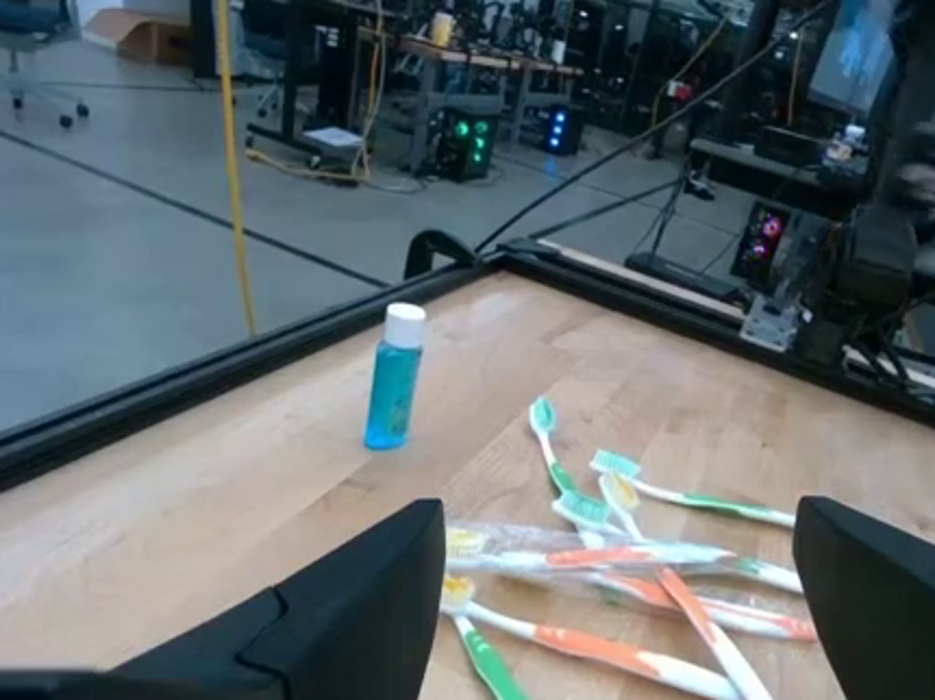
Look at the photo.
Operator: If the small blue bottle located at (403, 338) were nudged slightly rightward in the image, would it get farther sideways from the toothbrush located at (659, 666)?
Robot: No
Operator: A person facing the same way as the camera: which side of the small blue bottle located at (403, 338) is the toothbrush located at (659, 666) on for them, right or left?
Robot: Right
